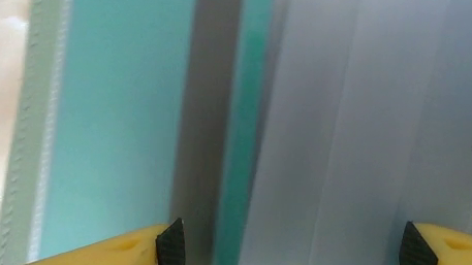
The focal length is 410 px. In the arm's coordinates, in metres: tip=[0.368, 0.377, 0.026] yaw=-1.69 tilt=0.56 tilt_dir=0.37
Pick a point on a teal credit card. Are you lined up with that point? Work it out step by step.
Teal credit card: at (125, 98)
Going straight down, the gripper lands at: (295, 241)
Offset right in the image: about -0.046 m
Offset up in the image: about 0.035 m
Image right, in the arm's axes = (cos(yaw), sin(yaw)) = (cos(-1.69), sin(-1.69)) = (-0.119, -0.993)
Image up, in the arm's axes = (-sin(yaw), cos(yaw)) = (0.993, -0.119)
Move = offset right * image right + offset up * image up = -0.046 * (-0.119, -0.993) + 0.035 * (0.993, -0.119) = (0.040, 0.042) m
Goal = tip + move = (0.368, 0.377) + (0.040, 0.042) = (0.408, 0.419) m
Distance to move = sqrt(0.040^2 + 0.042^2) = 0.058 m
Lined up (within 0.02 m)? 0.058 >= 0.02, so no
